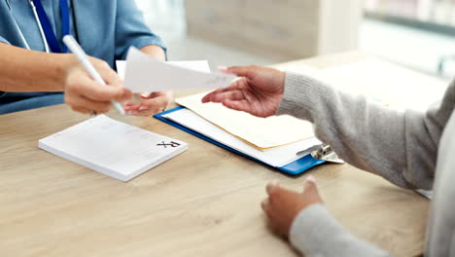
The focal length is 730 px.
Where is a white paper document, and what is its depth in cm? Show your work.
Position in the image: (239, 144)
Edges: (163, 115), (307, 154)
Size in pixels = √((307 - 163)² + (154 - 115)²) = 149 px
Real size ≈ 23.5 cm
Depth = focal length · real size / size in pixels = 730 · 23.5 / 149 = 115.1 cm
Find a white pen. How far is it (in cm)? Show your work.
Position in the image: (87, 65)
Edges: (66, 35), (123, 114)
Size in pixels = √((123 - 66)² + (114 - 35)²) = 97 px
Real size ≈ 14.1 cm
Depth = focal length · real size / size in pixels = 730 · 14.1 / 97 = 106.1 cm
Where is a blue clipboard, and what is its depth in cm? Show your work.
Position in the image: (286, 168)
Edges: (154, 116), (323, 163)
Size in pixels = √((323 - 154)² + (163 - 116)²) = 175 px
Real size ≈ 26.0 cm
Depth = focal length · real size / size in pixels = 730 · 26.0 / 175 = 108.5 cm
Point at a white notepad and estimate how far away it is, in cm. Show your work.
Position in the image: (112, 148)
Edges: (40, 140), (182, 152)
Size in pixels = √((182 - 40)² + (152 - 140)²) = 143 px
Real size ≈ 22.3 cm
Depth = focal length · real size / size in pixels = 730 · 22.3 / 143 = 113.8 cm
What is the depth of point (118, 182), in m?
1.070
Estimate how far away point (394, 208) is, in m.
0.999
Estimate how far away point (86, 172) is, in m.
1.096
